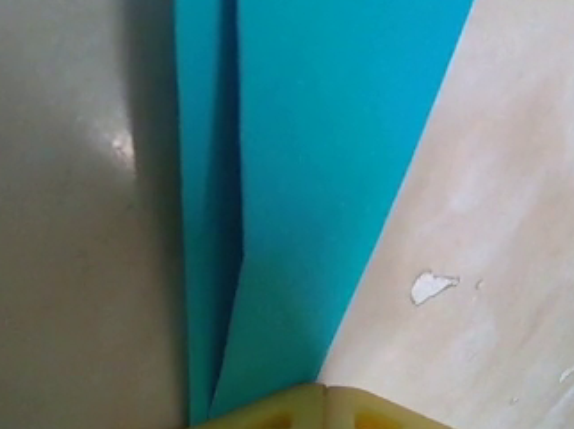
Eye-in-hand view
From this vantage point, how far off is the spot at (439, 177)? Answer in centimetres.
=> 9.3 centimetres.
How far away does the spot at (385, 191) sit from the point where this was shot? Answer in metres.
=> 0.078 metres.
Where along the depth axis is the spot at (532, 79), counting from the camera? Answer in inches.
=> 3.8 inches.
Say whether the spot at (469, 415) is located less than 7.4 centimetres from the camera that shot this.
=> Nope.
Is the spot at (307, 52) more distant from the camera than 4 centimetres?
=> Yep.
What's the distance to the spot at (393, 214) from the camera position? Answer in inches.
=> 3.5 inches.
